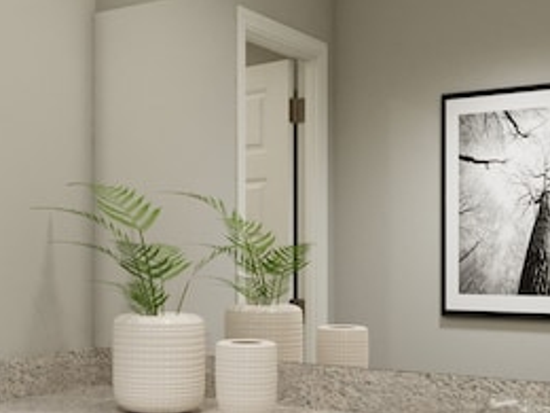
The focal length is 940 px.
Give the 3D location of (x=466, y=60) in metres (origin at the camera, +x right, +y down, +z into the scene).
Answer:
(0.36, -0.28, 1.93)

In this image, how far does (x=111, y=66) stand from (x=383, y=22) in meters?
0.70

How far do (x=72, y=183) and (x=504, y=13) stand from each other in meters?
1.04

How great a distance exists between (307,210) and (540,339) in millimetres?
529

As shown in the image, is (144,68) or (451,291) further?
(144,68)

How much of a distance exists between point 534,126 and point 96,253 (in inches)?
41.9

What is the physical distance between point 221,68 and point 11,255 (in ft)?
2.09

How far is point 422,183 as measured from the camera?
1.96 metres

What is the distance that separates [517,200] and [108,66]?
103 centimetres

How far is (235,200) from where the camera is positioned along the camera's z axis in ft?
6.99

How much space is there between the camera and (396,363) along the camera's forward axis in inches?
78.0

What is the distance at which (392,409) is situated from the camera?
78.1 inches

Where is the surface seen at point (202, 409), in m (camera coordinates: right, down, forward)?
(-0.16, 0.44, 2.04)

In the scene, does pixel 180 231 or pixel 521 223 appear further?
pixel 180 231

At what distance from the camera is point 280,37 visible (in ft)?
6.89

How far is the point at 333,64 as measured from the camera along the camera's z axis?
2.04 metres

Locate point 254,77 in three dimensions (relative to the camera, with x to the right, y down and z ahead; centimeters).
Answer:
(-5, -28, 212)

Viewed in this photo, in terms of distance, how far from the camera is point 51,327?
219 cm

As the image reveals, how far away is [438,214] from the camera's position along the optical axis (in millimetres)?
1943

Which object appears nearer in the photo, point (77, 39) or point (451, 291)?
point (451, 291)

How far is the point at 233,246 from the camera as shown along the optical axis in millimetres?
2134
